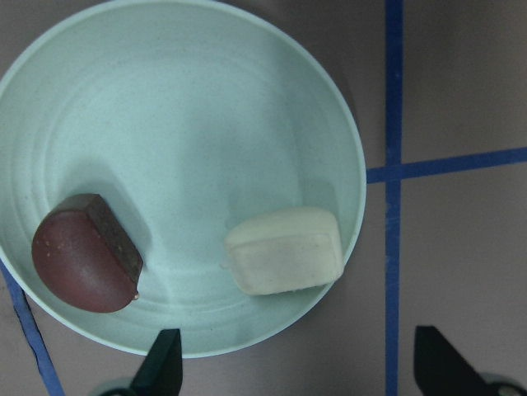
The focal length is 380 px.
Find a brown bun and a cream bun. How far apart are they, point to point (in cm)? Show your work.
Brown bun: pixel (86, 263), depth ≈ 19.2 cm
Cream bun: pixel (287, 249), depth ≈ 19.8 cm
Gap across the image ≈ 10.2 cm
Depth gap = 19.8 - 19.2 = 0.6 cm
Total distance = √(gap across the image² + depth gap²) = √(10.2² + 0.6²) = 10.2 cm
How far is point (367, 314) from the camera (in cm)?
26.9
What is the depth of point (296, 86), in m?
0.199
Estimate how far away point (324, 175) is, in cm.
22.1
